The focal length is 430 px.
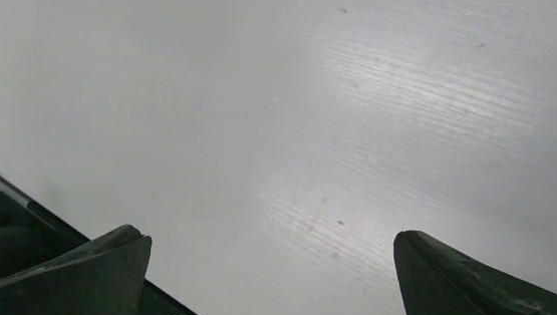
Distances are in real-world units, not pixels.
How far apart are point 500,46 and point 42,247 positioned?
49.9cm

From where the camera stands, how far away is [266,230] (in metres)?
0.377

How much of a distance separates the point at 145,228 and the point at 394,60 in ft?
0.948

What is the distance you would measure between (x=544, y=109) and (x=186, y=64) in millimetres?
302

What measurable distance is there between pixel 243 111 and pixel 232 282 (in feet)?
0.510

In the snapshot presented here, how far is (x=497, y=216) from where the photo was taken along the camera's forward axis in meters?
0.297

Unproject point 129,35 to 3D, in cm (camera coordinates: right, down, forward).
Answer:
(-15.4, -12.6, 45.4)

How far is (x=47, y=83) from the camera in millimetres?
512

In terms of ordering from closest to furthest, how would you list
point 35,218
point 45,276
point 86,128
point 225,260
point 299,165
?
point 45,276, point 299,165, point 225,260, point 86,128, point 35,218

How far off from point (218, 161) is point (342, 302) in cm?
16.7

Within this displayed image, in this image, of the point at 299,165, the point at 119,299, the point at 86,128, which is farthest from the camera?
the point at 86,128

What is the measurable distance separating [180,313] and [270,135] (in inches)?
7.77

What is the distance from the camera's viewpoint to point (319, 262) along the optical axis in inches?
13.95

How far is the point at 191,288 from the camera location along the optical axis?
16.21 inches

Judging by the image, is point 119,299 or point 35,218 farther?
point 35,218

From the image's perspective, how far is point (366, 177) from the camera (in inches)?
13.34

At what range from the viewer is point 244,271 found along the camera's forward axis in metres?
0.386

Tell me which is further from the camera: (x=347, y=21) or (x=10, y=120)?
(x=10, y=120)

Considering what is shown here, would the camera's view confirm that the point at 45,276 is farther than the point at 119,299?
No

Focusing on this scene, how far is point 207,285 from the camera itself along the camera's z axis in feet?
1.322

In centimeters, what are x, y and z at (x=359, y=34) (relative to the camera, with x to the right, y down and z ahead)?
(6.4, -9.6, 34.6)

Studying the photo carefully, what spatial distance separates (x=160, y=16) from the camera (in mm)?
436

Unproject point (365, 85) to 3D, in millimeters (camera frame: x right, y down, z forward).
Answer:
(68, -56, 342)
